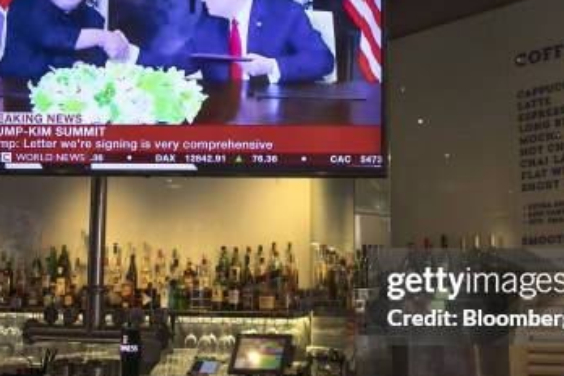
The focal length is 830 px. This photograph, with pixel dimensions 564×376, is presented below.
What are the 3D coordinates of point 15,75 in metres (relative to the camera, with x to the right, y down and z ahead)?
(-0.84, -0.36, 2.61)

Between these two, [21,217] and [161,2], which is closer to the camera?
[161,2]

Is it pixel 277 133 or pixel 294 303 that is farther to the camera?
pixel 294 303

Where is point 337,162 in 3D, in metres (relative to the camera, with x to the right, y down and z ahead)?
(0.17, -0.08, 2.48)

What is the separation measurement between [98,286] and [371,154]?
3.52ft

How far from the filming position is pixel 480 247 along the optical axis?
402cm

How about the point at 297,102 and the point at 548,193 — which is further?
the point at 548,193

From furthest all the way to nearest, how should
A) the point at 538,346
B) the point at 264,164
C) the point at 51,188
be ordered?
the point at 51,188 > the point at 538,346 > the point at 264,164

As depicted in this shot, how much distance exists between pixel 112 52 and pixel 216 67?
333 millimetres

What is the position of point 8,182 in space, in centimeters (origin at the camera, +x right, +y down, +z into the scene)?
(-178, -4, 538)

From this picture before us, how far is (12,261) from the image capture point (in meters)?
5.30

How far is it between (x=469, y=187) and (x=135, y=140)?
2.12 metres

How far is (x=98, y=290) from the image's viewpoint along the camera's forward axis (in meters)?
2.84

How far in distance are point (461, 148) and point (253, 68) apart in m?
1.93

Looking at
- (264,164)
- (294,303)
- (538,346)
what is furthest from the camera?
(294,303)

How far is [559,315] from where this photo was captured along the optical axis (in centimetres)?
297

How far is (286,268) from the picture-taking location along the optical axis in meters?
4.48

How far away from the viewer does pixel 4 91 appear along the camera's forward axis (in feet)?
8.54

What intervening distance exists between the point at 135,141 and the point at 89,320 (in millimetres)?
679

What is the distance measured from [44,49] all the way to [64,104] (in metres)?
0.20

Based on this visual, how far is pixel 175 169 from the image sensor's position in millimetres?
2510

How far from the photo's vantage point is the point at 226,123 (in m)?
2.51

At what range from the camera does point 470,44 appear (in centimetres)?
420
